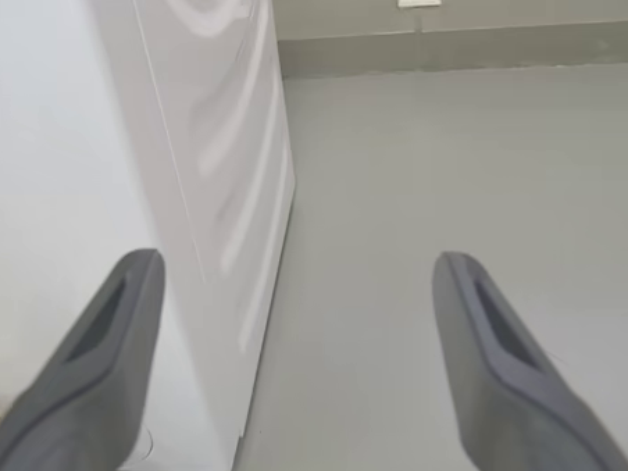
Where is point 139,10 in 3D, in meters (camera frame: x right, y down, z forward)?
(-0.097, -0.125, 0.374)

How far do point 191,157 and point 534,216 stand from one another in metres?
0.515

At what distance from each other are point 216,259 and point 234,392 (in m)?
0.124

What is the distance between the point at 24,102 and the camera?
0.355 m

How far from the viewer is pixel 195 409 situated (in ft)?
1.690

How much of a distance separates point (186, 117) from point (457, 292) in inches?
15.20

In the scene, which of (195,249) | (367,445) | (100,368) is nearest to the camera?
(100,368)

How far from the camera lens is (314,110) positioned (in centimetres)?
111.5

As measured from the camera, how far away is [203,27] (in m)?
0.496

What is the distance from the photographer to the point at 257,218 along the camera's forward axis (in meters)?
0.686

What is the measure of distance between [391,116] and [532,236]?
13.62 inches

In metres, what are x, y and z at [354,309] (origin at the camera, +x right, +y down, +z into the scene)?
(0.043, 0.080, 0.749)

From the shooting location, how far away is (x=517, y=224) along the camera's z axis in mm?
835

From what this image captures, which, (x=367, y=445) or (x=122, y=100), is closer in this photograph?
(x=122, y=100)

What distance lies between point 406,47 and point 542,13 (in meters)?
0.232

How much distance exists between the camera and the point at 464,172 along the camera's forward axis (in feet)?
3.041

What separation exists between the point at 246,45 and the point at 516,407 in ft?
1.957

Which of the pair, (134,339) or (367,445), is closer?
(134,339)

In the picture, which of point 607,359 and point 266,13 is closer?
point 607,359

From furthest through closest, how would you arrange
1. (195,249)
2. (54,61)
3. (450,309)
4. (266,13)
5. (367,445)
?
(266,13), (367,445), (195,249), (54,61), (450,309)

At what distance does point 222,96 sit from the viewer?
552 mm

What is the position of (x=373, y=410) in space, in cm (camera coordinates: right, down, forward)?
(5.4, 16.2, 64.3)

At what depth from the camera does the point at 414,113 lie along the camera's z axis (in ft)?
3.515
